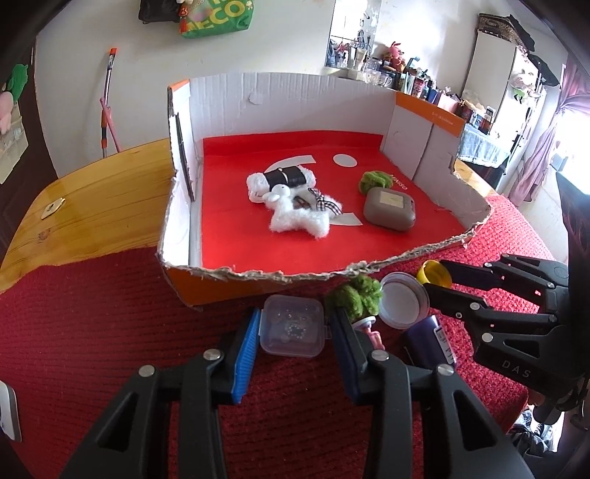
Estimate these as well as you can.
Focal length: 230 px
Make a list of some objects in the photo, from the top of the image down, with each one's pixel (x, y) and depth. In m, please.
- green yarn pompom: [369, 179], 0.215 m
- white plush dog: [285, 217], 0.169 m
- cardboard box: [215, 244], 0.161 m
- yellow plastic cap: [432, 272], 0.161 m
- green yarn pompom: [360, 297], 0.121 m
- white round lid: [399, 305], 0.144 m

